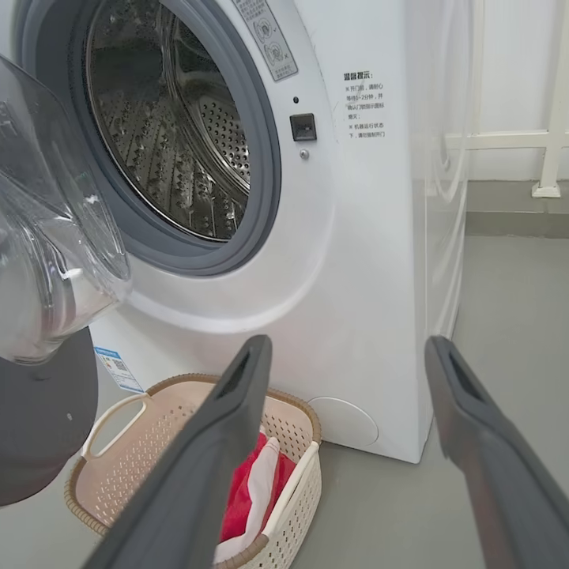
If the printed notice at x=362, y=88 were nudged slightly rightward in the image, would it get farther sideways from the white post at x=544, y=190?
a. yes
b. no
b
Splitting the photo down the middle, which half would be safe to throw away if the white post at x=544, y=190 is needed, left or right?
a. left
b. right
a
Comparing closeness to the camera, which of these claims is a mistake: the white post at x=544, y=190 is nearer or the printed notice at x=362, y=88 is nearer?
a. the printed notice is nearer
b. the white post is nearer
b
